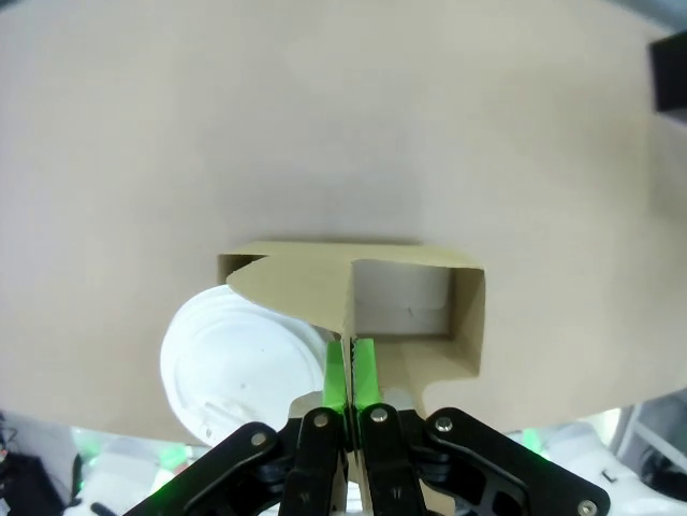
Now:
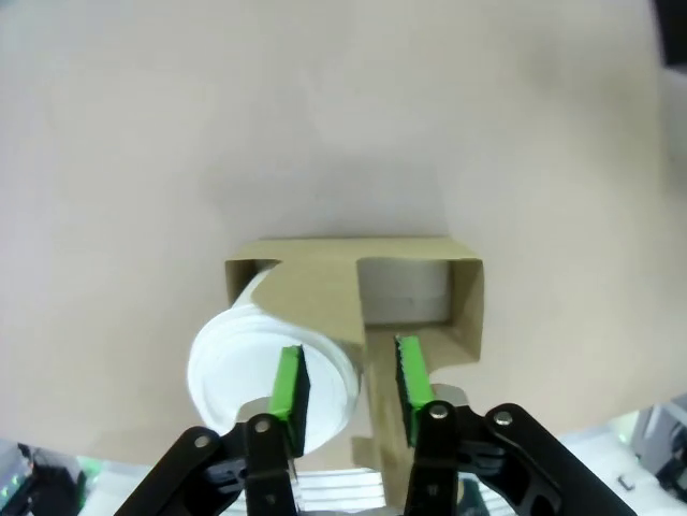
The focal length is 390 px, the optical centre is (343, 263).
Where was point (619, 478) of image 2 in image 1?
[603, 472]
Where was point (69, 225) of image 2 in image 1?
[117, 198]
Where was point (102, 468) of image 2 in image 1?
[102, 449]
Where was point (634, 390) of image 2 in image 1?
[616, 389]
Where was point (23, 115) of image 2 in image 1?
[77, 87]
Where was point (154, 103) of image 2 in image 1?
[219, 94]
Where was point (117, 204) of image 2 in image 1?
[172, 183]
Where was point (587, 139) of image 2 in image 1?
[586, 166]
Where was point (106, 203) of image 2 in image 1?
[161, 181]
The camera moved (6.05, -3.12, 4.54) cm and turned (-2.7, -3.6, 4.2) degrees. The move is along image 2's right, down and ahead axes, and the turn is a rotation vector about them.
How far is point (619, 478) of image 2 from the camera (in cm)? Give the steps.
In image 1: (603, 472)
Lens distortion: too large to triangulate
Estimated depth ≈ 39.3 cm
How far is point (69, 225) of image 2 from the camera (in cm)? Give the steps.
In image 1: (117, 198)
Lens distortion: too large to triangulate
Estimated depth ≈ 33.6 cm
